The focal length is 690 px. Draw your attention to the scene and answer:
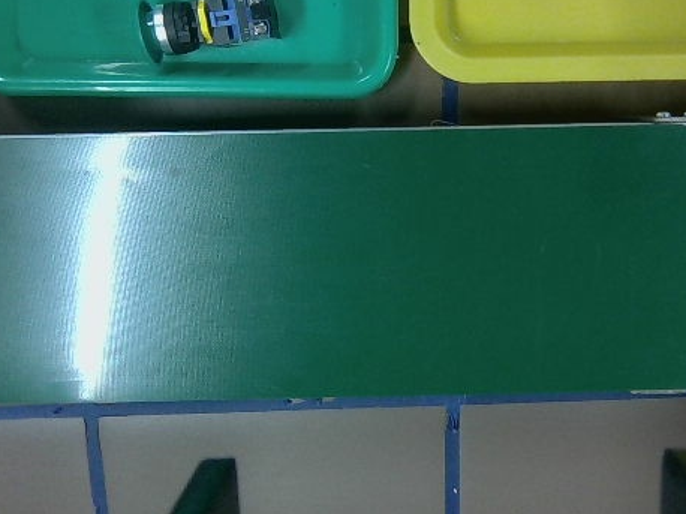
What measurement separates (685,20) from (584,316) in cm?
19.2

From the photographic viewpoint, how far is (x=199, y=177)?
379 millimetres

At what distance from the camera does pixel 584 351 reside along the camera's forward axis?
1.256 feet

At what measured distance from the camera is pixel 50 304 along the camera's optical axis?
40.0cm

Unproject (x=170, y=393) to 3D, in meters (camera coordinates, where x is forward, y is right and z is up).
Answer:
(0.407, -0.097, -0.077)

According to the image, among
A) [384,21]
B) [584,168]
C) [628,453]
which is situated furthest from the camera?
[628,453]

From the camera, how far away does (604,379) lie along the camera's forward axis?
385mm

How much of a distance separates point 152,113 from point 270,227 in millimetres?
122

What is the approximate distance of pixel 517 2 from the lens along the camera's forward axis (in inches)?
15.82

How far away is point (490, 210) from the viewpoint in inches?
14.57

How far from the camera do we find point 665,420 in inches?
18.13

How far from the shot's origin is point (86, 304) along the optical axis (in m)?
0.399

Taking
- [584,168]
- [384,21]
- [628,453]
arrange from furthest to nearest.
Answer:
[628,453] > [384,21] > [584,168]

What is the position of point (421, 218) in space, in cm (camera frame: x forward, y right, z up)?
(37.4, 4.3, 2.1)

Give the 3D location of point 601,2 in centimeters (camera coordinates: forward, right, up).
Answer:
(39.8, 15.5, 15.3)

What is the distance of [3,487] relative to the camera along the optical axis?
50.9 cm

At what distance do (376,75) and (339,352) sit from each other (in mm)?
161

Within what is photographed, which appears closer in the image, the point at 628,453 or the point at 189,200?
the point at 189,200

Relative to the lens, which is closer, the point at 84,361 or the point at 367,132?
the point at 367,132

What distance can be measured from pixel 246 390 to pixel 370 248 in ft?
0.355

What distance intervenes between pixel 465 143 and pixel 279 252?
0.117 metres

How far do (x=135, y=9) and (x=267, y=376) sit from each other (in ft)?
0.768

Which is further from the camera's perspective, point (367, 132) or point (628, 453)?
point (628, 453)
